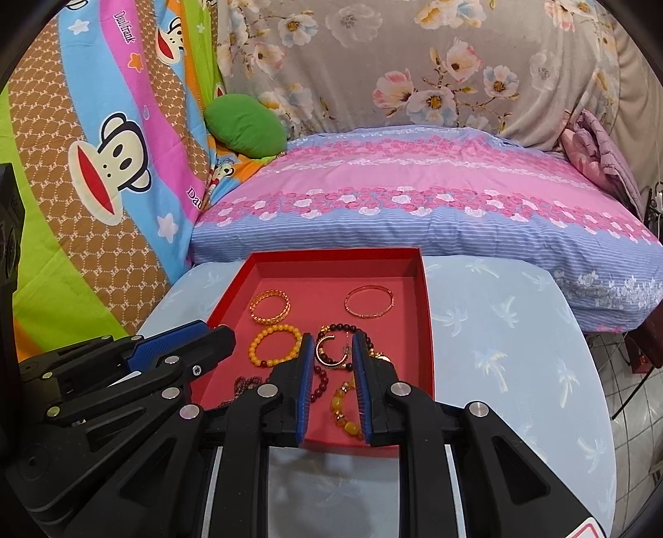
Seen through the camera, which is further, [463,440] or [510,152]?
[510,152]

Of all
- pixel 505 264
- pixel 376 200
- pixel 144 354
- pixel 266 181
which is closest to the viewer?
pixel 144 354

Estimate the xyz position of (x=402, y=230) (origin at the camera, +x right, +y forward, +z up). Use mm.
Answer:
(113, 401, 78)

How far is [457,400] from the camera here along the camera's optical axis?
20.4 cm

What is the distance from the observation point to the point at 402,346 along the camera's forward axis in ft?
0.869

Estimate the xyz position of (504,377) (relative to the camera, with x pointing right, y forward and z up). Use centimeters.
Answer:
(17.6, 20.6, -10.1)

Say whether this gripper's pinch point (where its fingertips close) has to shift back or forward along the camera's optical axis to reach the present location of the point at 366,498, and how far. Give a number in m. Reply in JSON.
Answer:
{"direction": "forward", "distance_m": 0.022}

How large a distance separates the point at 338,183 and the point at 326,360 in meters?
0.435

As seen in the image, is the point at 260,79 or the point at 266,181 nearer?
the point at 266,181

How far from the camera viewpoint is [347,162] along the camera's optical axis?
2.268ft

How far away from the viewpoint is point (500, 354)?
0.226m

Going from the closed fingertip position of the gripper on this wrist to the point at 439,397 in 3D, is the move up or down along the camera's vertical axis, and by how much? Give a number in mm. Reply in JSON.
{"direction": "down", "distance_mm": 77}

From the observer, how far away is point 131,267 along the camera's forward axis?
346 mm

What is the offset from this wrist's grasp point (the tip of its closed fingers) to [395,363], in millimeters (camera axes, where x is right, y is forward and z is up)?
(63, 121, -51)

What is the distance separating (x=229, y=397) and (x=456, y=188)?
1.808 ft

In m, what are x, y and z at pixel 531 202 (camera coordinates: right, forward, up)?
(0.422, 0.409, 0.163)

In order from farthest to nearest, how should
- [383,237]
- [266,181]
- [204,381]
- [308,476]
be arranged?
[266,181]
[383,237]
[204,381]
[308,476]

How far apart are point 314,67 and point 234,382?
112.5 centimetres

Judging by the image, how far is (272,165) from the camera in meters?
0.799

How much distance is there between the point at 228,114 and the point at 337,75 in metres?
0.477

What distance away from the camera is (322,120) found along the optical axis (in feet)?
3.265

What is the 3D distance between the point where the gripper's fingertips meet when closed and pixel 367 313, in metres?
0.185

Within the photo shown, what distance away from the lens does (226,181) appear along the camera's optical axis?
0.660m

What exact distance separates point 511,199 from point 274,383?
1.831 feet

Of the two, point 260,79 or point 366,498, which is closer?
point 366,498

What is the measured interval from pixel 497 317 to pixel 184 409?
317 millimetres

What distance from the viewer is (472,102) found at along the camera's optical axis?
0.768m
